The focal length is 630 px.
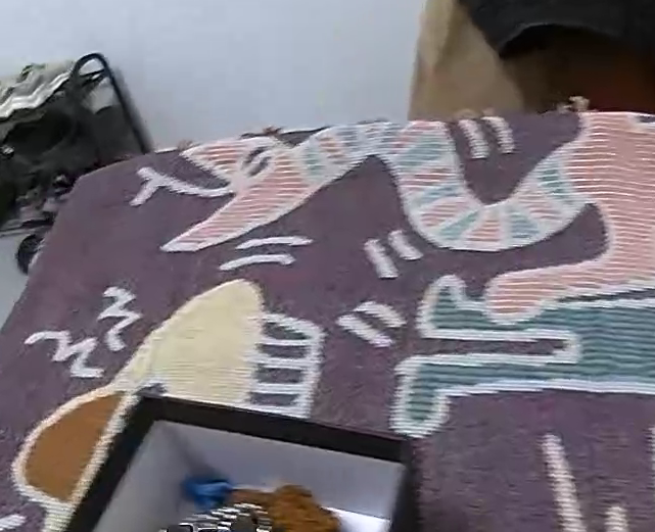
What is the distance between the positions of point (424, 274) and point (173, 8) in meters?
1.544

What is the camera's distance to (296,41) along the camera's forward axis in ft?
5.412

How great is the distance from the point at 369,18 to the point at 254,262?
4.567 ft

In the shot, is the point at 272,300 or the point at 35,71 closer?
the point at 272,300

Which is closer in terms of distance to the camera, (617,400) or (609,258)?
(617,400)

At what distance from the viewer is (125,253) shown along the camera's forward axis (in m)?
0.395

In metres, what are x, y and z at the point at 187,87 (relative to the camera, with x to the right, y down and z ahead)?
(-0.390, -0.537, 1.780)

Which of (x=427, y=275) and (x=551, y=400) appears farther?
(x=427, y=275)

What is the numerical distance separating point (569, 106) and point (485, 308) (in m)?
0.316

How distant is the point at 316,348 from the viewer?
30.3 cm

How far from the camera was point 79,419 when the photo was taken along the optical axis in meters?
0.294

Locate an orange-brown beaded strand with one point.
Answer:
(302, 515)

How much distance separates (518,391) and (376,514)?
0.296ft

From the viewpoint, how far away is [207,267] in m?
0.370

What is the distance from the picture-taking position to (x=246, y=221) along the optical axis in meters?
0.397

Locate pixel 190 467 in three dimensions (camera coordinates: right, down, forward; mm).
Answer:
(-54, 81, 240)

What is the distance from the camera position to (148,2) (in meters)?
1.605

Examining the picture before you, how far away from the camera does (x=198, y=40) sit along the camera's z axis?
1.676 meters
